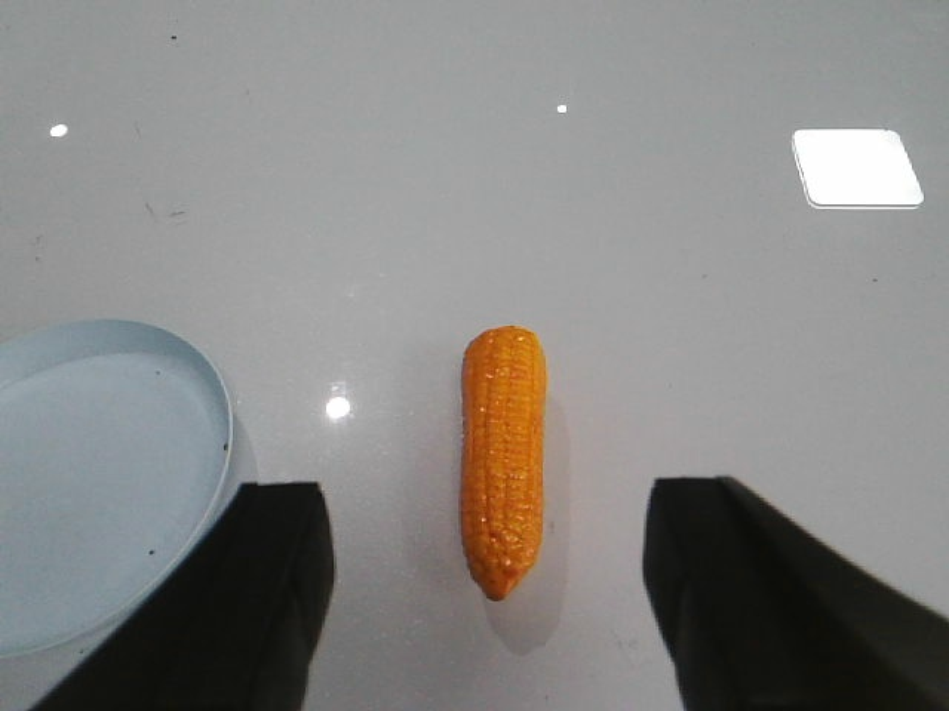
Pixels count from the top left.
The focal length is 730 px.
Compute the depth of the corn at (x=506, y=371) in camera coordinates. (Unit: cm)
35.9

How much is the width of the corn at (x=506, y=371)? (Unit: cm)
3.6

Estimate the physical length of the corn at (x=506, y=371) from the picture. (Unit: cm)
13.3

